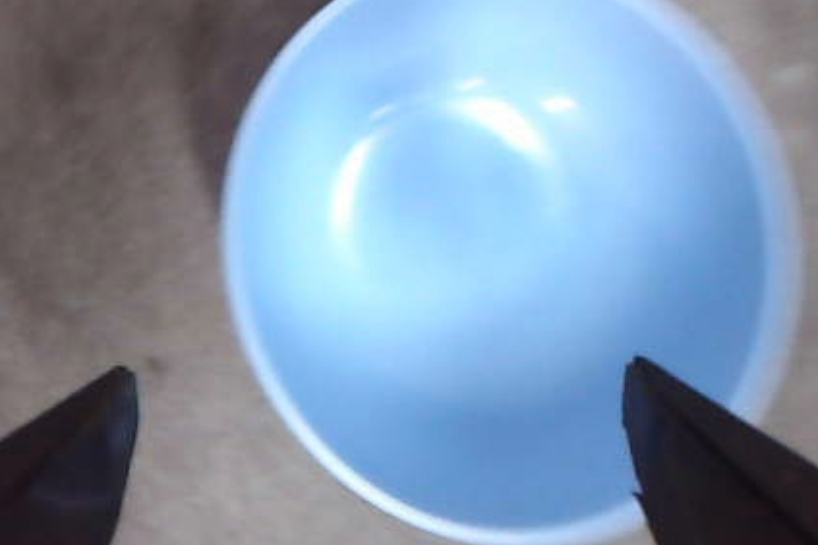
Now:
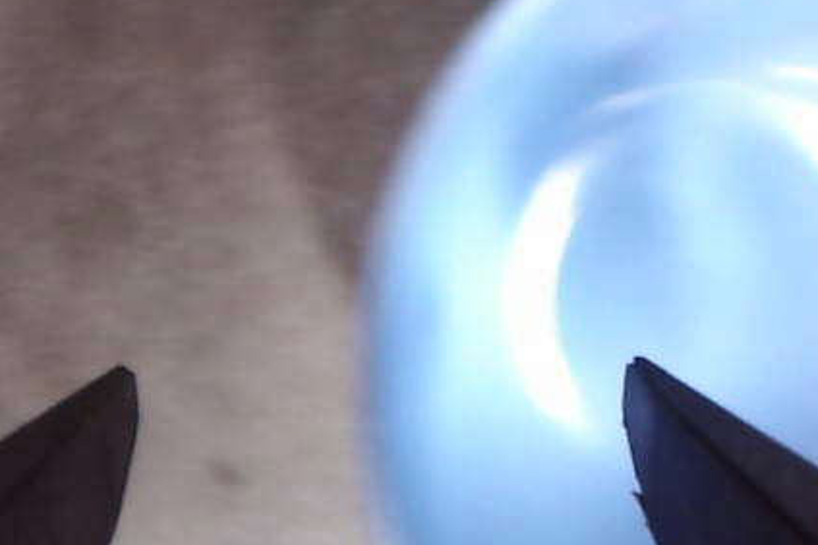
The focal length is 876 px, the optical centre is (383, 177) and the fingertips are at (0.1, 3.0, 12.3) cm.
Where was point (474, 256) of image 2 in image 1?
[305, 204]
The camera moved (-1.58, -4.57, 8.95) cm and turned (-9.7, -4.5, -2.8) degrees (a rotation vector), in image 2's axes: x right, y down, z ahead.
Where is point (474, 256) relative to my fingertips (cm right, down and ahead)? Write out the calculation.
Match in image 1: (305, 204)
Lens distortion: small
Without the rotation = (305, 204) rotated by (9.7, 4.5, 2.8) degrees = (376, 53)
Shift in y = 53 − 256 = -203 px
Pixels from centre = 53 − 177 = -124 px
Depth = (focal length × move down − pixels from centre × move ahead) / shift = (876 × (-4.57) − (-124) × 8.95) / (-203) = (-4003.32 − (-1109.8)) / (-203) = -2893.52 / (-203) = 14.3 cm
Right of the camera = (x − centre x) × depth / focal length = (474 − 383) × 14.3 / 876 = 1.5 cm
Down from the camera = (y − centre y) × depth / focal length = (256 − 177) × 14.3 / 876 = 1.3 cm
Offset = (right, down, depth) − fingertips = (1.5, 1.3, 14.3) − (0.1, 3.0, 12.3) = (1.4, -1.7, 2.0) cm
Between the fingers? no
